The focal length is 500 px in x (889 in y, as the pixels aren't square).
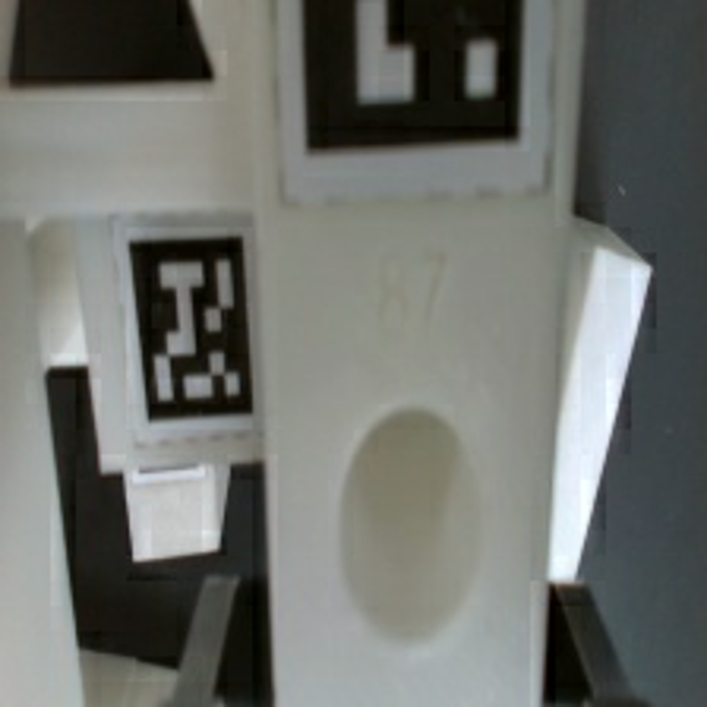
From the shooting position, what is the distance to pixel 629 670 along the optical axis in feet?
0.805

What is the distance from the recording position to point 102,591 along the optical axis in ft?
0.720

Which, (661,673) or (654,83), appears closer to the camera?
(654,83)

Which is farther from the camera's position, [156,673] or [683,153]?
[156,673]

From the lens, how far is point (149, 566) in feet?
0.715

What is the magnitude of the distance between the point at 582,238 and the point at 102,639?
0.726 feet

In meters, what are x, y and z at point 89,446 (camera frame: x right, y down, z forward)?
(-0.110, 0.023, 0.205)

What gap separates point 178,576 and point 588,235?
18.4 cm

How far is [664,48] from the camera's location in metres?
0.184

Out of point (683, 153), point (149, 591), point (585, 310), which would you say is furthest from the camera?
point (149, 591)

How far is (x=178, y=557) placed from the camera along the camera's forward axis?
0.716ft

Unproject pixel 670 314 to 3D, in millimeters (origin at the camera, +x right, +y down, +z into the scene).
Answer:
(129, -8, 207)

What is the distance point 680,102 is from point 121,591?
25.4cm

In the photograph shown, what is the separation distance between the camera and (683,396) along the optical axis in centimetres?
21.5

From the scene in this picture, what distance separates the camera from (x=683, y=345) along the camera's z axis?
21.0 centimetres

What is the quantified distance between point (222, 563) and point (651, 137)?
0.200 metres

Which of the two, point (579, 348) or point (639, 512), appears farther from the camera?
point (639, 512)

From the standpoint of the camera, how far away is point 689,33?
0.600 ft

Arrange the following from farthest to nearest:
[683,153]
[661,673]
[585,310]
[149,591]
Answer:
[661,673]
[149,591]
[683,153]
[585,310]

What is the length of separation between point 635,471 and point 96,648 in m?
0.245

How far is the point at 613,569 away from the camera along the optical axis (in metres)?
0.232

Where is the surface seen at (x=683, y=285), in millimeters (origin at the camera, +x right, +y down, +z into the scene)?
(132, -14, 204)
